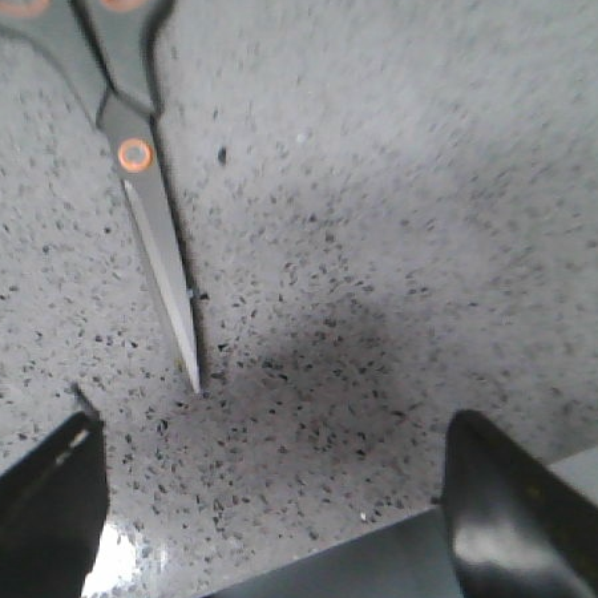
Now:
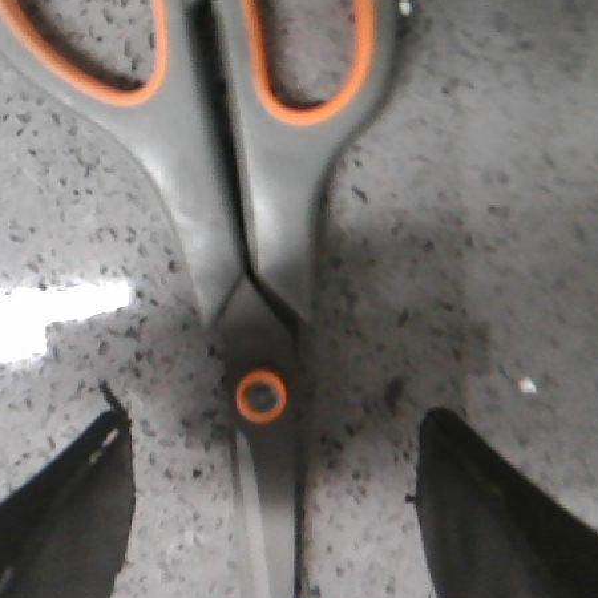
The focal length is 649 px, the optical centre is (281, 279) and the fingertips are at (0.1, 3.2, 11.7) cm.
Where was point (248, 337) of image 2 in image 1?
[119, 124]
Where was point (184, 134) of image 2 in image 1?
[62, 26]
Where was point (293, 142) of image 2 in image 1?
[123, 19]
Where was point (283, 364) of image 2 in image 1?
[145, 137]
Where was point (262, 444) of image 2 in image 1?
[143, 188]
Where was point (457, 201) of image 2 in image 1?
[228, 46]
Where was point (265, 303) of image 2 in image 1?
[126, 105]
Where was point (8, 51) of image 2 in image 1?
out of view
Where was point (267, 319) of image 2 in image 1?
[129, 113]
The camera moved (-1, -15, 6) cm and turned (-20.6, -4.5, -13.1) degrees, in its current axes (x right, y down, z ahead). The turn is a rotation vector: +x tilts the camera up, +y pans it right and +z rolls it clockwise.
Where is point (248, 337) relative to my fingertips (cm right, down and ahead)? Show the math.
Same point in image 1: (119, 124)
Lens distortion: small
Without the rotation = (119, 124) rotated by (20.6, 4.5, 13.1) degrees = (223, -187)
Disparity in y = -187 − 337 = -524 px
Pixels from centre = -187 − 279 = -466 px
Depth = (focal length × move down − pixels from centre × move ahead) / disparity = (649 × (-15) − (-466) × 6) / (-524) = (-9735 − (-2796)) / (-524) = -6939 / (-524) = 13.2 cm
Right of the camera = (x − centre x) × depth / focal length = (248 − 281) × 13.2 / 649 = -0.7 cm
Down from the camera = (y − centre y) × depth / focal length = (337 − 279) × 13.2 / 649 = 1.2 cm
From the fingertips = (right, down, depth) − fingertips = (-0.7, 1.2, 13.2) − (0.1, 3.2, 11.7) = (-0.8, -2.0, 1.5) cm
Between the fingers? no
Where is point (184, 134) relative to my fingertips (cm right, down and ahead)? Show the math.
Same point in image 1: (62, 26)
Lens distortion: small
Without the rotation = (62, 26) rotated by (20.6, 4.5, 13.1) degrees = (176, -344)
Disparity in y = -344 − 134 = -478 px
Pixels from centre = -344 − 279 = -623 px
Depth = (focal length × move down − pixels from centre × move ahead) / disparity = (649 × (-15) − (-623) × 6) / (-478) = (-9735 − (-3738)) / (-478) = -5997 / (-478) = 12.5 cm
Right of the camera = (x − centre x) × depth / focal length = (184 − 281) × 12.5 / 649 = -1.9 cm
Down from the camera = (y − centre y) × depth / focal length = (134 − 279) × 12.5 / 649 = -2.8 cm
From the fingertips = (right, down, depth) − fingertips = (-1.9, -2.8, 12.5) − (0.1, 3.2, 11.7) = (-2.0, -6.0, 0.8) cm
Between the fingers? no
